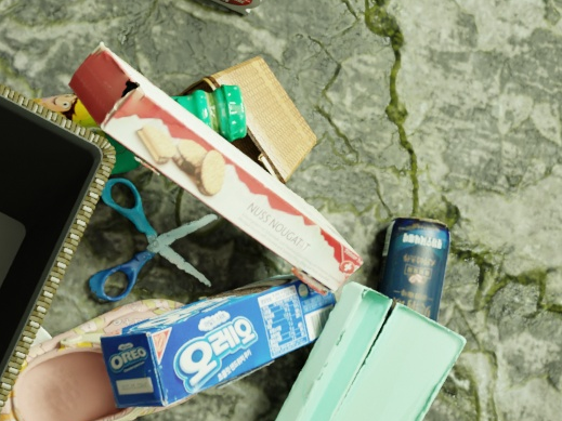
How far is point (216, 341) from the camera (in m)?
0.750
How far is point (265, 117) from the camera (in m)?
0.815
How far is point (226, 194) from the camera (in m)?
0.715
